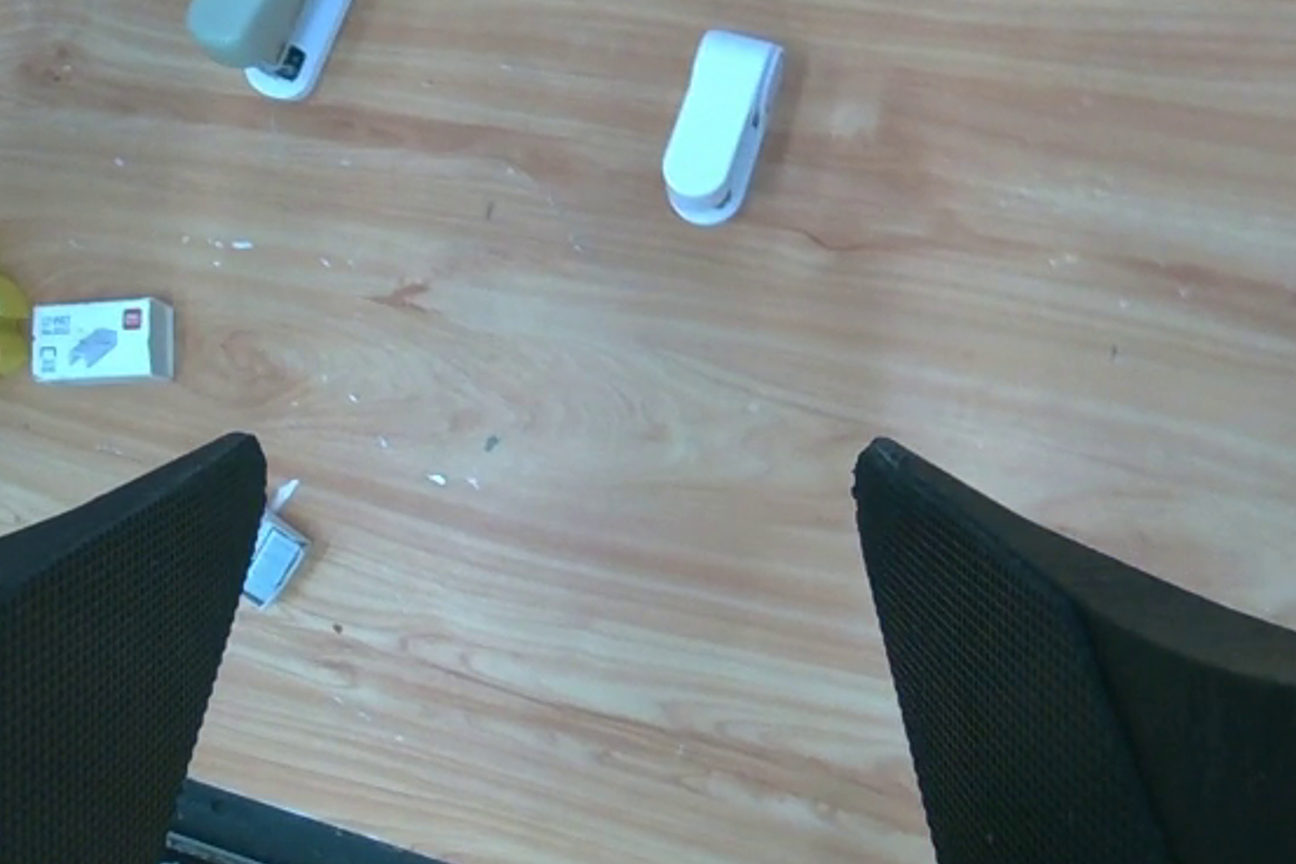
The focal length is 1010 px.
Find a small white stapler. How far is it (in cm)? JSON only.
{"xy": [270, 8], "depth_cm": 36.1}
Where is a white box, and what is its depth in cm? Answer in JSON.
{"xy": [104, 340], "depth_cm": 40.1}
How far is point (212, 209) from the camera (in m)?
0.413
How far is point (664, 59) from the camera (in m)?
0.376
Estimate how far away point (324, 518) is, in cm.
39.2
